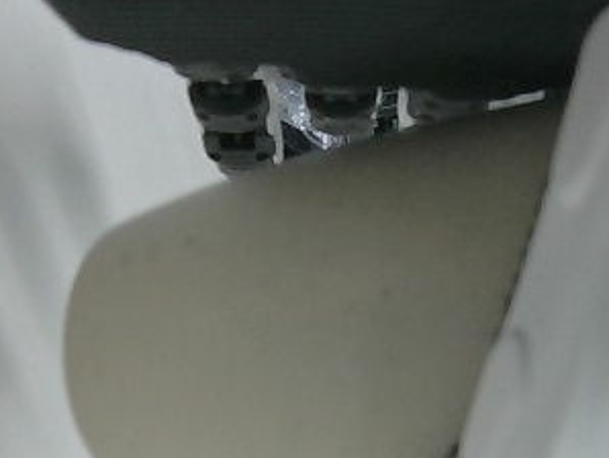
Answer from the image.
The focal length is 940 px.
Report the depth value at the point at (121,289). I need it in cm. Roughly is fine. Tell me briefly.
The camera is 14 cm from the point at (121,289).
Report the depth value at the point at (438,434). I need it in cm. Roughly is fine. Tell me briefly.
The camera is 11 cm from the point at (438,434).
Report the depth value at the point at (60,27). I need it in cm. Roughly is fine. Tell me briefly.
The camera is 31 cm from the point at (60,27).
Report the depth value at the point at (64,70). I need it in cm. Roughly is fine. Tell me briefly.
The camera is 31 cm from the point at (64,70).
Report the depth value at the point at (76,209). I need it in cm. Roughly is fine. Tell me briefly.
The camera is 30 cm from the point at (76,209).
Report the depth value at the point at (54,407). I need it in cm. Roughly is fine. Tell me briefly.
The camera is 26 cm from the point at (54,407).
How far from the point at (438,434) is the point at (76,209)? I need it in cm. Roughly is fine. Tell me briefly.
I'd say 21 cm.
